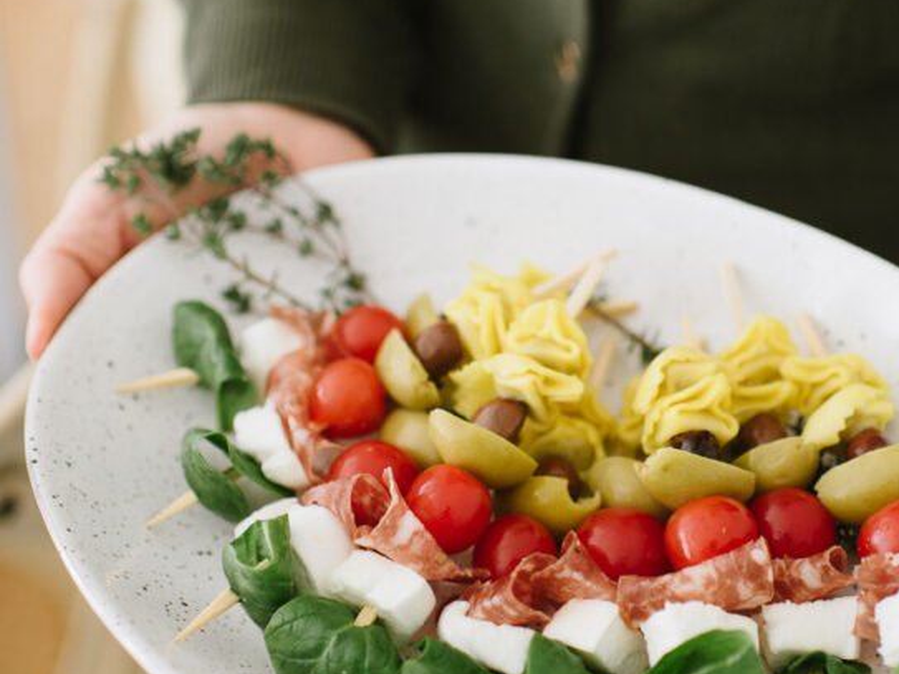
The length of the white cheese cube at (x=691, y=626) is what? 32 mm.
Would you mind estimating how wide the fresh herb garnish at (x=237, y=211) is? 52 mm.
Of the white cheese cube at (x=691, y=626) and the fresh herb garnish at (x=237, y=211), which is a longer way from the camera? The fresh herb garnish.
